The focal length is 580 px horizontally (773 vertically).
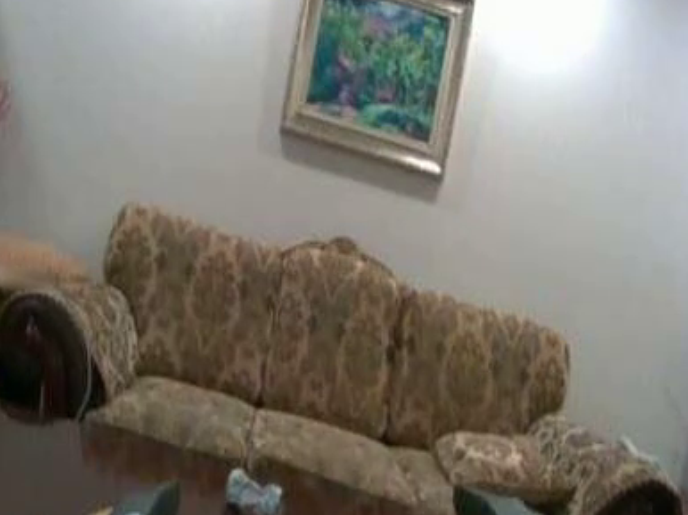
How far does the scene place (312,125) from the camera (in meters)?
2.834

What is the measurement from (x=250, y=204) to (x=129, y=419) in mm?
1186

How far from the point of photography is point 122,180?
2.728m

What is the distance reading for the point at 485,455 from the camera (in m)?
2.158

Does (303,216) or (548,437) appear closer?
(548,437)

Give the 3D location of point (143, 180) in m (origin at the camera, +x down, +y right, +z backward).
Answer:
(-0.279, -0.974, -2.740)

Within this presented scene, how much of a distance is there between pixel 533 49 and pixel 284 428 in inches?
73.64

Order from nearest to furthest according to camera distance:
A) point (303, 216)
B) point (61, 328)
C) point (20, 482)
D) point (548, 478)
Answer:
point (20, 482)
point (61, 328)
point (548, 478)
point (303, 216)

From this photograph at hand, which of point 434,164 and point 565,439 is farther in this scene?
point 434,164

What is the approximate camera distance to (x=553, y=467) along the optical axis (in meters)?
2.139

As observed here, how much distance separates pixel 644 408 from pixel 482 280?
958 mm

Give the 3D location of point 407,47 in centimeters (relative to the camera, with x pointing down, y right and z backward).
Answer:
(-75.9, 29.4, -289.0)

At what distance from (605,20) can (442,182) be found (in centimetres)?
98.1

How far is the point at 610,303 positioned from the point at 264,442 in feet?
6.343

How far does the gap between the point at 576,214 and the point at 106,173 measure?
2303 millimetres

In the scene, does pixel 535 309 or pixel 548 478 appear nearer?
pixel 548 478

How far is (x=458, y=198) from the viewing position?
291.4 centimetres

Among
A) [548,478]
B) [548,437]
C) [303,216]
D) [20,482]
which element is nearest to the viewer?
[20,482]

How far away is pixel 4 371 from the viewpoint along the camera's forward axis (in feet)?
5.969

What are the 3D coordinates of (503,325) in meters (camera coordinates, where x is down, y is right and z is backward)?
(0.226, 0.692, -2.611)

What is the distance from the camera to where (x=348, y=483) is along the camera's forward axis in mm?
1865

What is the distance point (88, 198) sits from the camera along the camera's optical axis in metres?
2.706

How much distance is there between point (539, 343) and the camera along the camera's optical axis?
261.0cm
